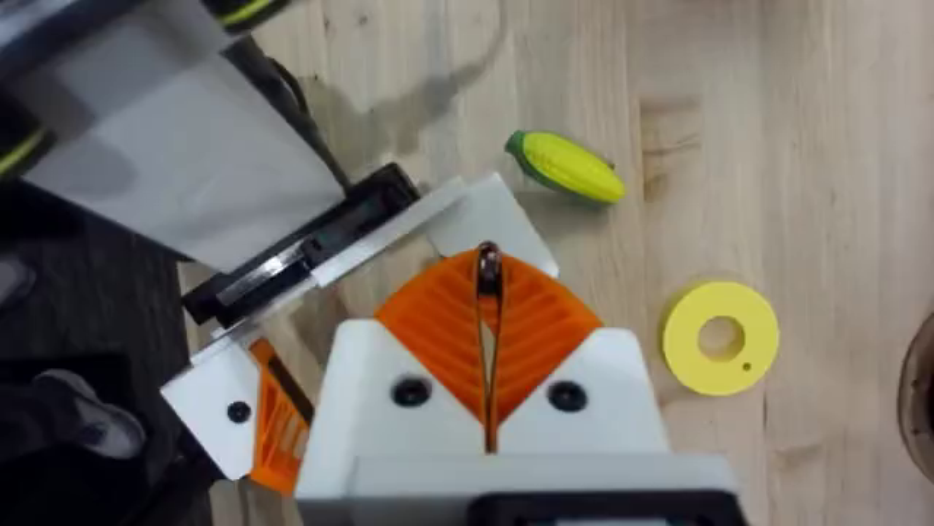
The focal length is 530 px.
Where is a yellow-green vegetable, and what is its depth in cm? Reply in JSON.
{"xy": [566, 165], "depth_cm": 37.2}
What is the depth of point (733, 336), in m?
0.417
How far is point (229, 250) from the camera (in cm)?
19.2
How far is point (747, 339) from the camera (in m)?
0.405
